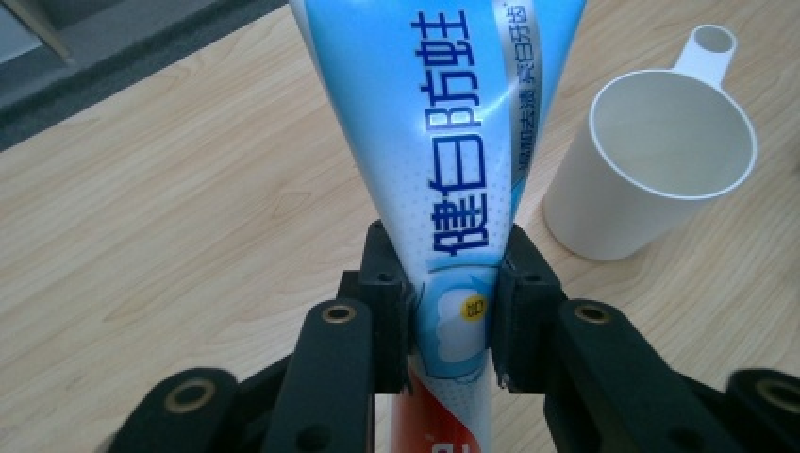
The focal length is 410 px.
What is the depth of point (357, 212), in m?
0.292
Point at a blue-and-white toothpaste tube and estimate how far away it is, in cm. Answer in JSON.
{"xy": [440, 70], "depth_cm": 7.4}
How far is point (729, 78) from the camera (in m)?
0.328
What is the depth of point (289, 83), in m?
0.344
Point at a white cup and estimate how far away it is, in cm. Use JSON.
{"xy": [663, 151], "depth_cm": 24.0}
